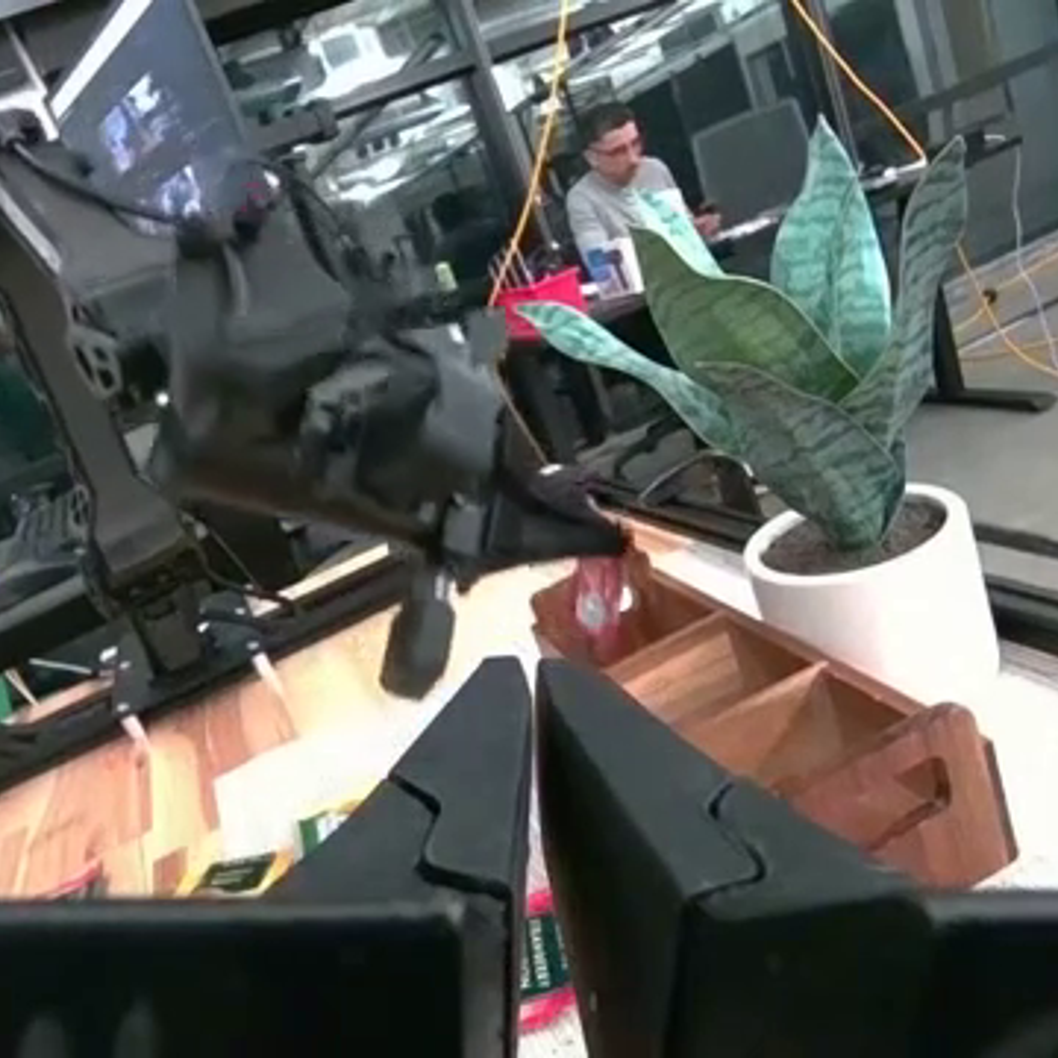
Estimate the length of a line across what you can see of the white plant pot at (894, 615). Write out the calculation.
Real span ~ 8.4 cm
Edges: (778, 628), (981, 583)
Span in pixels = sqrt((981 - 778)**2 + (628 - 583)**2) = 208 px
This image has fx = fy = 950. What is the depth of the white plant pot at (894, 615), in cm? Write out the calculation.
Distance from the camera = focal length * real span / span in pixels = 950 * 8.4 / 208 = 38.4 cm
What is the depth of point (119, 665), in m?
0.800
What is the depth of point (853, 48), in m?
4.187
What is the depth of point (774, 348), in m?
0.367
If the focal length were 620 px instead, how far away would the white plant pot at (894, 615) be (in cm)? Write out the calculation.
Distance from the camera = focal length * real span / span in pixels = 620 * 8.4 / 208 = 25.0 cm
